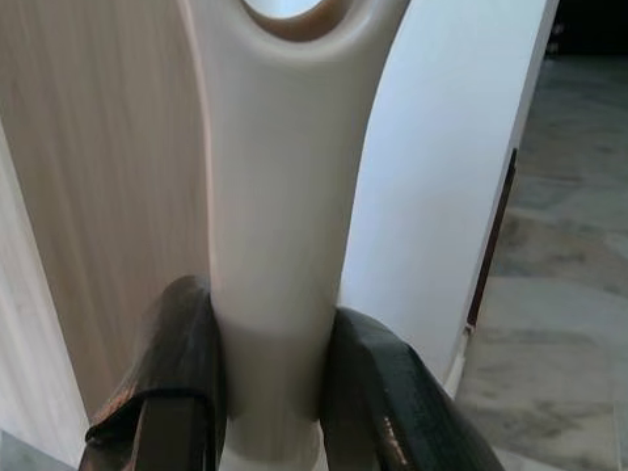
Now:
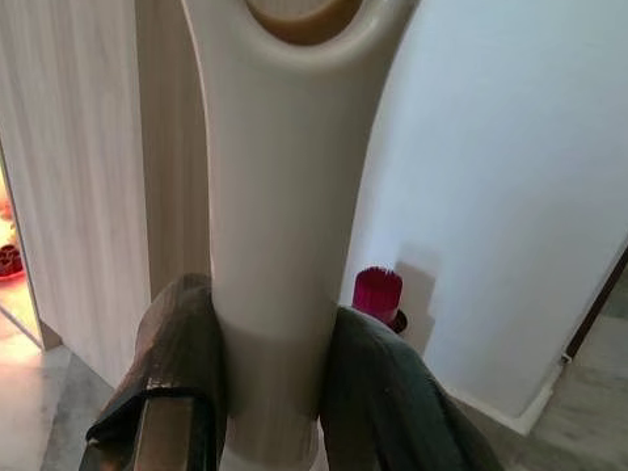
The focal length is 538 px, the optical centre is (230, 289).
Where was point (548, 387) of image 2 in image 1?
[461, 356]
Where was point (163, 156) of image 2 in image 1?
[53, 226]
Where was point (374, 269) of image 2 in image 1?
hidden
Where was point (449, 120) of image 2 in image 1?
hidden
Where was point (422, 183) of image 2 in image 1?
hidden
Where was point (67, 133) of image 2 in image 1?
out of view
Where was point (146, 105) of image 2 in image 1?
[25, 182]
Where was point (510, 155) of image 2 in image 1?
[380, 159]
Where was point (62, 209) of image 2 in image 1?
out of view
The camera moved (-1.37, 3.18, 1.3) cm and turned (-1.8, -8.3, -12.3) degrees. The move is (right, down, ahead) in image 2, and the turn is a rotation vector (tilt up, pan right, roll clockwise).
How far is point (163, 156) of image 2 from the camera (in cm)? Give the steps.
Match in image 1: (53, 226)
Lens distortion: small
Corrected for the turn = (53, 226) rotated by (1.8, 8.3, 12.3) degrees = (153, 184)
Shift in y = 184 - 156 = 28 px
Pixels from centre = 184 - 289 = -105 px
Depth = (focal length × move down - pixels from centre × move ahead) / shift = (538 × 3.18 - (-105) × 1.3) / 28 = (1710.84 - (-136.5)) / 28 = 1847.34 / 28 = 66.0 cm
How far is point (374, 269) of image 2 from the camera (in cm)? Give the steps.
Match in image 1: hidden, so can't triangulate
Estimated depth ≈ 91.3 cm
